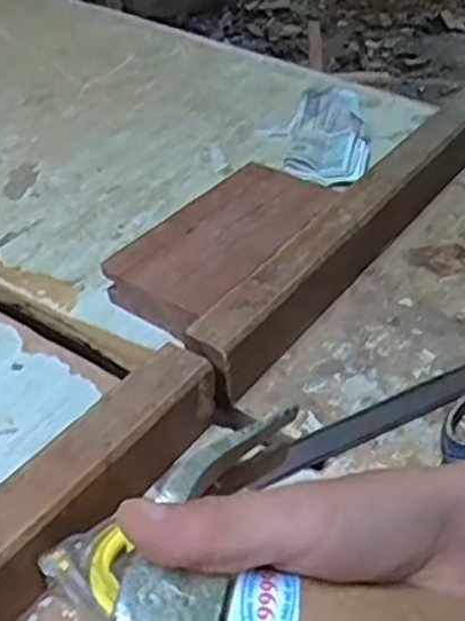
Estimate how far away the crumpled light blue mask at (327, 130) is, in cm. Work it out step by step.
Endpoints: (327, 87), (327, 185)
Physical size ≈ 8.5 cm
Apparent size = 185 - 87 = 98 px
Focal length ≈ 770 px
Depth = focal length * physical size / apparent size = 770 * 8.5 / 98 = 66.8 cm
